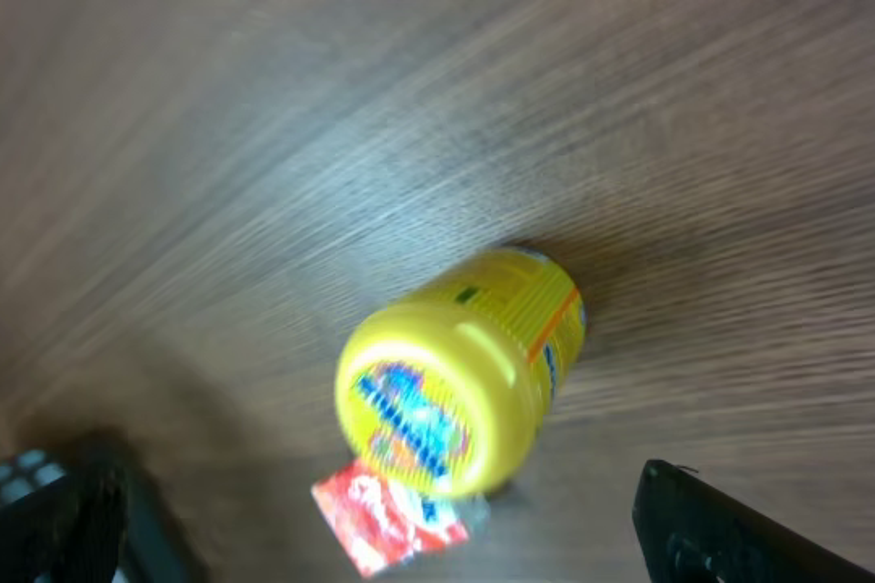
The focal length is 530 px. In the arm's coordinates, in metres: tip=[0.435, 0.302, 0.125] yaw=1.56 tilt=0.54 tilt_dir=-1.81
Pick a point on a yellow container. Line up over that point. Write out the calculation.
Yellow container: pixel (457, 358)
Going straight down, the gripper lands at: (462, 394)
Error right in the image: about -0.002 m
Error up in the image: about 0.008 m
Image right, in the arm's axes = (cos(yaw), sin(yaw)) = (cos(1.56), sin(1.56)) = (0.011, 1.000)
Image up, in the arm's axes = (-sin(yaw), cos(yaw)) = (-1.000, 0.011)
Move = error right * image right + error up * image up = -0.002 * (0.011, 1.000) + 0.008 * (-1.000, 0.011) = (-0.008, -0.002) m
Goal = tip + move = (0.435, 0.302) + (-0.008, -0.002) = (0.427, 0.300) m
Distance to move = sqrt((-0.008)^2 + (-0.002)^2) = 0.008 m
Already lined up (within 0.02 m)? 0.008 < 0.02, so yes
